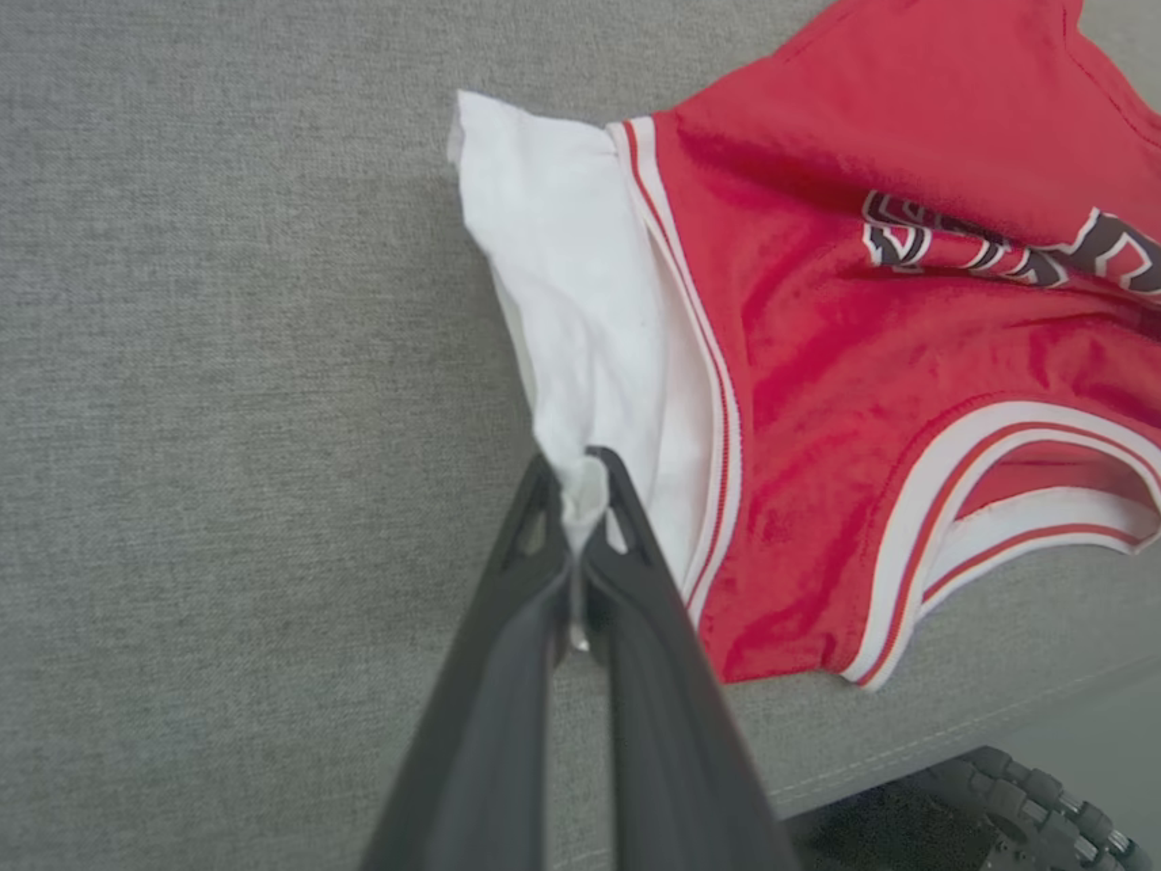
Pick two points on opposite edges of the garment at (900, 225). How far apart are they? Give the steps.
True size: about 21.6 cm
Edge pixels: (829, 10), (1010, 558)
Size in pixels = sqrt((1010 - 829)^2 + (558 - 10)^2) = 577 px
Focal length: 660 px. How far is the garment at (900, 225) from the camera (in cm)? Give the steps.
Distance = focal length * true size / size in pixels = 660 * 21.6 / 577 = 24.7 cm
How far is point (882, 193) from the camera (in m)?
0.214
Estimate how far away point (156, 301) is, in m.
0.162
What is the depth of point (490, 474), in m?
0.180
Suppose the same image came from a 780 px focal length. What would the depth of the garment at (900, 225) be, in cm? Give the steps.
Distance = focal length * true size / size in pixels = 780 * 21.6 / 577 = 29.2 cm
